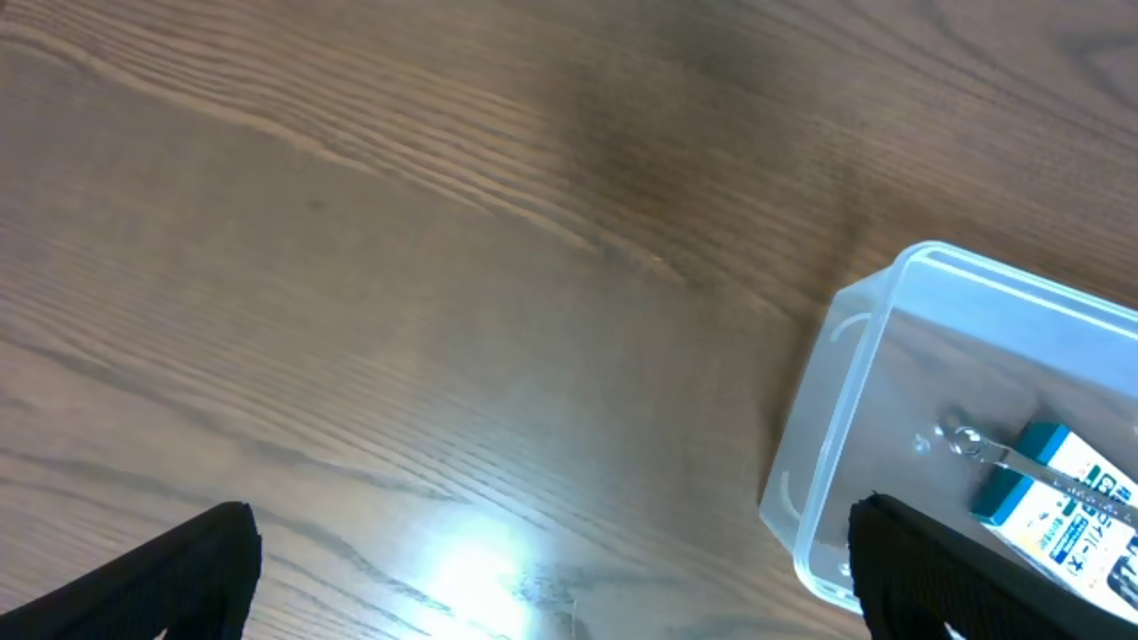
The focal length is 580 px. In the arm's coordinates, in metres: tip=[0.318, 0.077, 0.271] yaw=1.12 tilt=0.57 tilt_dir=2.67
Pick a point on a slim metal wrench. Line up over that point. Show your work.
Slim metal wrench: at (969, 443)
Spot straight below the gripper: (564, 420)
Error right in the image ≈ 0.264 m
Error up in the image ≈ -0.012 m
Image right, in the arm's axes = (cos(yaw), sin(yaw)) = (cos(1.12), sin(1.12)) = (0.436, 0.900)
Image up, in the arm's axes = (-sin(yaw), cos(yaw)) = (-0.900, 0.436)
Move = error right × image right + error up × image up = 0.264 × (0.436, 0.900) + (-0.012) × (-0.900, 0.436) = (0.126, 0.232) m
Goal = tip + move = (0.318, 0.077) + (0.126, 0.232) = (0.444, 0.309) m
Distance to move = √(0.126² + 0.232²) = 0.264 m
Lined up before the move (within 0.02 m)? 0.264 ≥ 0.02, so no
